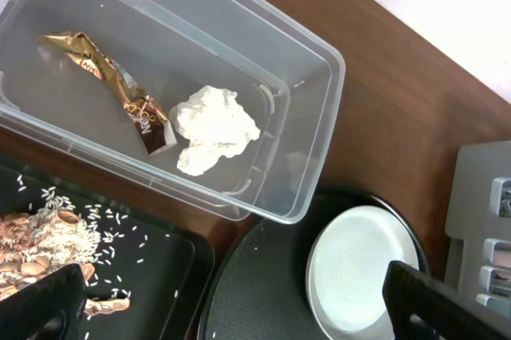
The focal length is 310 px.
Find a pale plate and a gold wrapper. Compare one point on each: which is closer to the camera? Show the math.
Pale plate: pixel (363, 240), depth ≈ 42.7 cm
Gold wrapper: pixel (147, 114), depth ≈ 30.5 cm
Depths: 30.5 < 42.7
Closer: gold wrapper
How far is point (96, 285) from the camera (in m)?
0.299
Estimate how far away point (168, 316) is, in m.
0.324
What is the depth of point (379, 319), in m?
0.424
